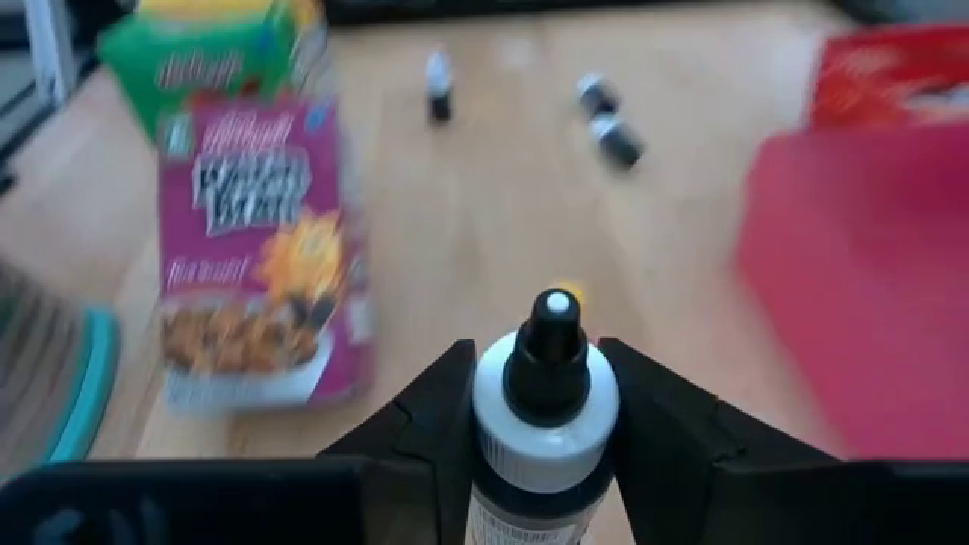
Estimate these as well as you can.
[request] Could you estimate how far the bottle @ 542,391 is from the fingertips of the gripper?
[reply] I'd put it at 0.030 m.
